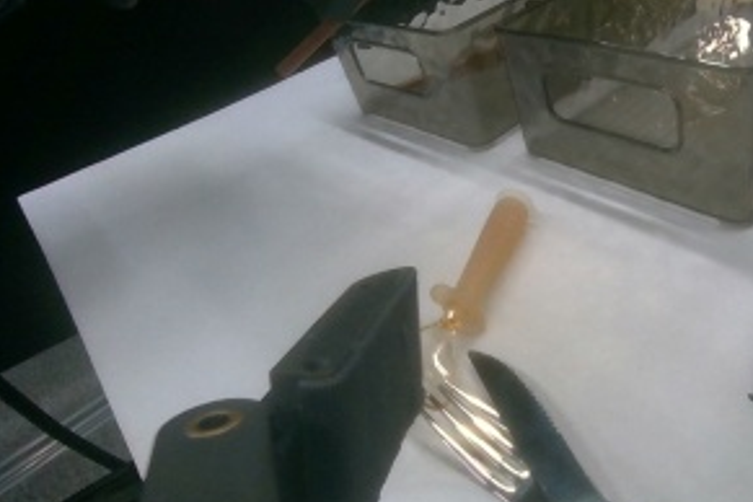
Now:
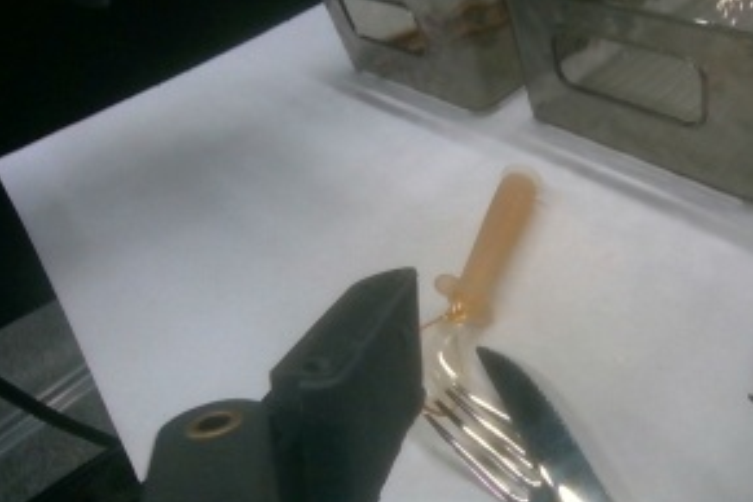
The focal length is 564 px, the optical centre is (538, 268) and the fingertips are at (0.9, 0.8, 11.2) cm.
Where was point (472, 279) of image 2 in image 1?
[466, 289]
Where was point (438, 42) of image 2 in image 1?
[440, 85]
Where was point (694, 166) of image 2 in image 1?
[675, 190]
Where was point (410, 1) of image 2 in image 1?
[415, 47]
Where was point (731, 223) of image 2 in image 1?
[709, 241]
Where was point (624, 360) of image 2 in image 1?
[609, 363]
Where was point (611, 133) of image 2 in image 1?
[599, 163]
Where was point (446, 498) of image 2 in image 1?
[435, 488]
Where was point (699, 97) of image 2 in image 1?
[676, 124]
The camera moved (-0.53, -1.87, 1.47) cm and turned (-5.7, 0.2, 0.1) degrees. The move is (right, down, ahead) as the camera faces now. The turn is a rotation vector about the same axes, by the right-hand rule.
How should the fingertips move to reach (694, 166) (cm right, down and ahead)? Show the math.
Same point in image 1: (675, 190)
Lens distortion: small
Corrected for the turn = (675, 190) rotated by (5.7, -0.2, -0.1) degrees = (675, 132)
Parallax in y = 132 - 166 = -34 px
Pixels from centre = 132 - 268 = -136 px
Depth = (focal length * move down - pixels from centre * move ahead) / parallax = (564 * (-1.87) - (-136) * 1.47) / (-34) = (-1054.68 - (-199.92)) / (-34) = -854.76 / (-34) = 25.1 cm
Right of the camera = (x - centre x) * depth / focal length = (694 - 538) * 25.1 / 564 = 6.9 cm
Down from the camera = (y - centre y) * depth / focal length = (166 - 268) * 25.1 / 564 = -4.5 cm
Offset = (right, down, depth) - fingertips = (6.9, -4.5, 25.1) - (0.9, 0.8, 11.2) = (6.0, -5.3, 13.9) cm
Would the fingertips close on that exact spot? no
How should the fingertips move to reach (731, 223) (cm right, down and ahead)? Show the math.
Same point in image 1: (709, 241)
Lens distortion: small
Corrected for the turn = (709, 241) rotated by (5.7, -0.2, -0.1) degrees = (708, 184)
Parallax in y = 184 - 223 = -39 px
Pixels from centre = 184 - 268 = -84 px
Depth = (focal length * move down - pixels from centre * move ahead) / parallax = (564 * (-1.87) - (-84) * 1.47) / (-39) = (-1054.68 - (-123.48)) / (-39) = -931.2 / (-39) = 23.9 cm
Right of the camera = (x - centre x) * depth / focal length = (731 - 538) * 23.9 / 564 = 8.2 cm
Down from the camera = (y - centre y) * depth / focal length = (223 - 268) * 23.9 / 564 = -1.9 cm
Offset = (right, down, depth) - fingertips = (8.2, -1.9, 23.9) - (0.9, 0.8, 11.2) = (7.3, -2.7, 12.7) cm
Would the fingertips close on that exact spot? no
